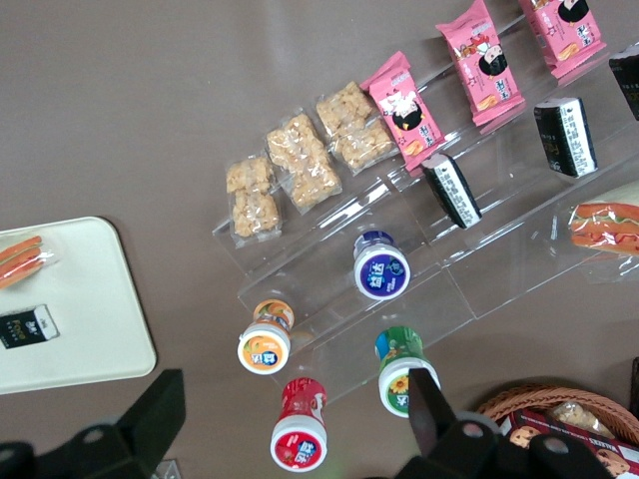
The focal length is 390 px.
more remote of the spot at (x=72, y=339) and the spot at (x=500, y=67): The spot at (x=72, y=339).
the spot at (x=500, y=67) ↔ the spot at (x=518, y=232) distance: 228 mm.
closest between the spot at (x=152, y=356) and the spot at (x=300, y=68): The spot at (x=300, y=68).
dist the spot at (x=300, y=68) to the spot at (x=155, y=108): 203 mm.
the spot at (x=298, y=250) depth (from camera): 561 mm.
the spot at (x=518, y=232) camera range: 539 mm.
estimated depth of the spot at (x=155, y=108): 516 mm.
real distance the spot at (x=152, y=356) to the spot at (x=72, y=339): 133 mm.
